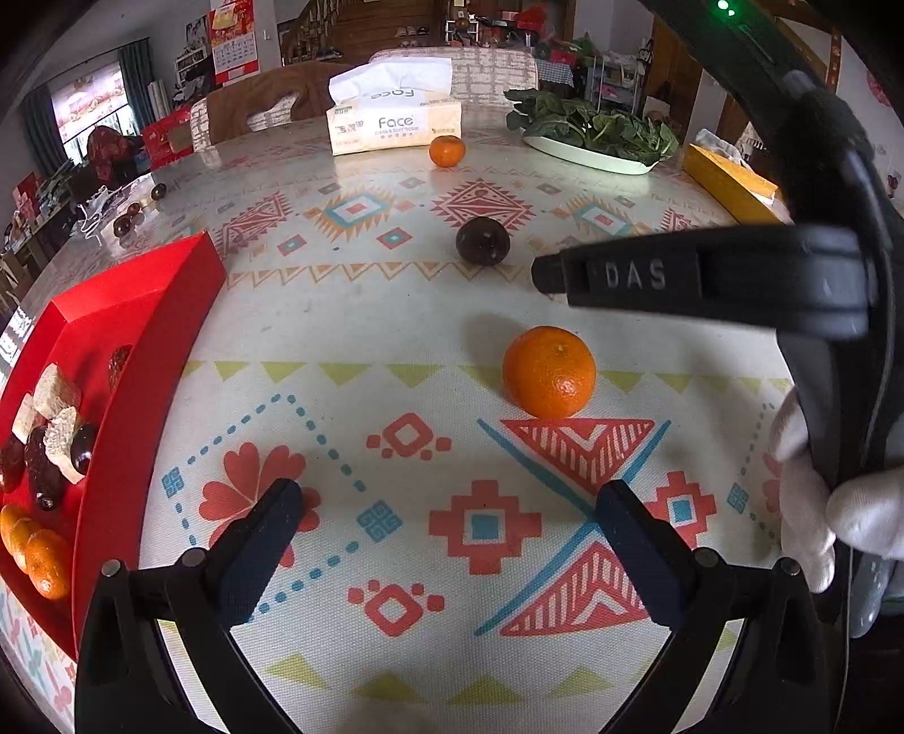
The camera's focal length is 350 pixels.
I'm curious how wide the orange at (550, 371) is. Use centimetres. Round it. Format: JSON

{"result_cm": 3}

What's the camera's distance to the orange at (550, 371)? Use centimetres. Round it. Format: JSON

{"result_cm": 11}

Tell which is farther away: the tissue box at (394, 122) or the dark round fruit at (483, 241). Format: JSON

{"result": "tissue box"}

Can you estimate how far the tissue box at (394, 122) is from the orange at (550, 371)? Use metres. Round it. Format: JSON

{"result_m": 0.32}

